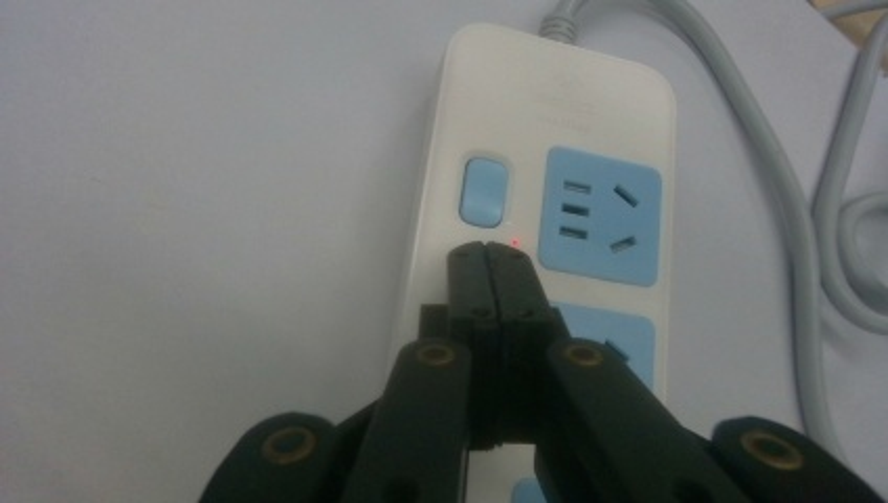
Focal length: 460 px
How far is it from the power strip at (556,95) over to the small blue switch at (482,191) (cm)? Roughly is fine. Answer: About 4 centimetres, straight-line.
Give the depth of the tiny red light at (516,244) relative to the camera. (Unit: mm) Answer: Roughly 118 millimetres.
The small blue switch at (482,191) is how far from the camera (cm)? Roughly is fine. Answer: Around 12 centimetres.
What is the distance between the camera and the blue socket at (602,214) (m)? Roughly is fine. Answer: The camera is 0.12 metres from the blue socket at (602,214).
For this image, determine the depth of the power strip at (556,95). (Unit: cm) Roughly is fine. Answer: That's 13 centimetres.
